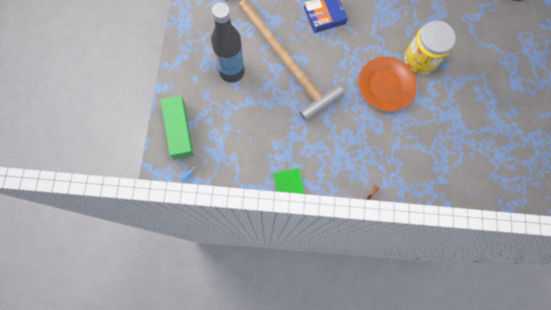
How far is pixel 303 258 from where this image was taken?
1623 millimetres

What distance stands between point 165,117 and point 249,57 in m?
0.25

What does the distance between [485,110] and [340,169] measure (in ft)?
1.27

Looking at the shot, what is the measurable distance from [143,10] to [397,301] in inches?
69.05

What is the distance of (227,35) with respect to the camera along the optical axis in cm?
75.5

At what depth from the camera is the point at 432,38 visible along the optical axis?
33.22 inches

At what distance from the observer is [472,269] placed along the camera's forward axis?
1.62m

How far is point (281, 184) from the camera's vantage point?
33.43 inches

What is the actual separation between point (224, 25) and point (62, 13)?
1.54 m

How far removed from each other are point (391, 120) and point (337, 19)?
0.908ft

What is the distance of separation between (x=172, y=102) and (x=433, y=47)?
0.58m

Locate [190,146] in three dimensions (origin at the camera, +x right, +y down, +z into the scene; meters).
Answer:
(-0.181, -0.017, 0.845)

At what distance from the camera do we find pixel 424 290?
1598 millimetres

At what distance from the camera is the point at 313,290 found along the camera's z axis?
159.0cm

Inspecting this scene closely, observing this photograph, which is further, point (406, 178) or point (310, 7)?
point (310, 7)

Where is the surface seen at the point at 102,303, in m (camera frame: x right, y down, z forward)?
(-0.686, 0.590, 1.562)

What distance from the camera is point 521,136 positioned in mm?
902

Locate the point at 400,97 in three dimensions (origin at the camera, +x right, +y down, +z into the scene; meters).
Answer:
(0.296, -0.135, 0.913)

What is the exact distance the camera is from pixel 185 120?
2.795ft
